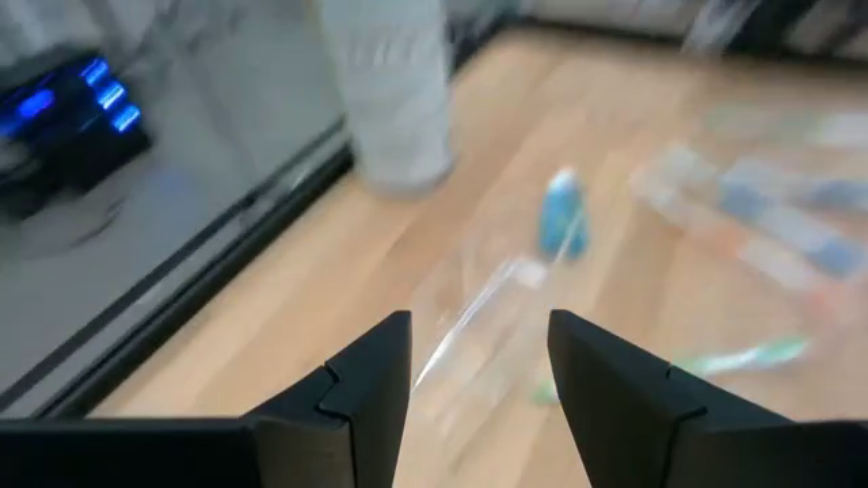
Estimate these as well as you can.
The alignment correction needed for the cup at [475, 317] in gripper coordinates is 2 cm to the right and 12 cm down.
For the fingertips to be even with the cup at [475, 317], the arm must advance 22 cm.
